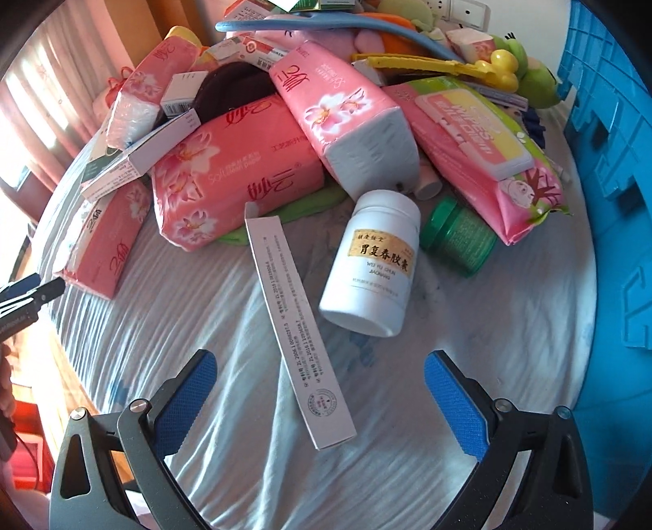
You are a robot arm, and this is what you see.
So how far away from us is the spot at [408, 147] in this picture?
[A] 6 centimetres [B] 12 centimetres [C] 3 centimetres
B
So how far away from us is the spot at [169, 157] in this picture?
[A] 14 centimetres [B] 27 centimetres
A
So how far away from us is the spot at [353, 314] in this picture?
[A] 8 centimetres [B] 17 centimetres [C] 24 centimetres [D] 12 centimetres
D
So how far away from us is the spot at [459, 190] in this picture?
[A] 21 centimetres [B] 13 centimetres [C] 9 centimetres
B
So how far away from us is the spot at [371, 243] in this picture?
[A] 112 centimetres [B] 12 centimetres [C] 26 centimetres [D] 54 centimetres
B
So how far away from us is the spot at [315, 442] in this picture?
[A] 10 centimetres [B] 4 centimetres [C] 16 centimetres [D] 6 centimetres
A
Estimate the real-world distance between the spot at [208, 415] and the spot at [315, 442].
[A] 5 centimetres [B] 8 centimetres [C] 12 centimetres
B
